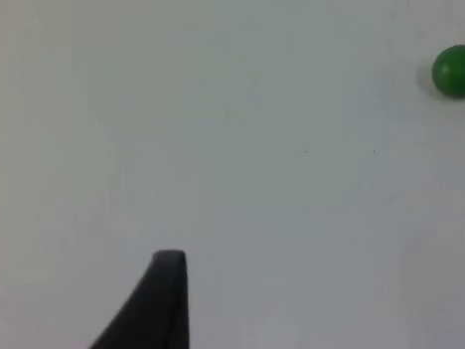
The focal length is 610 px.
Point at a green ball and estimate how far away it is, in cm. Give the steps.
Pixel: (462, 68)
Edges: (461, 45), (461, 97)
Size in the image = 97 - 45 = 52 px
Physical size ≈ 4.4 cm
Distance from the camera = focal length × physical size / size in the image = 610 × 4.4 / 52 = 51.6 cm
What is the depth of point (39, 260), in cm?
44.4
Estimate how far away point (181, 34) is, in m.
0.602
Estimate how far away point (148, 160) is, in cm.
49.9
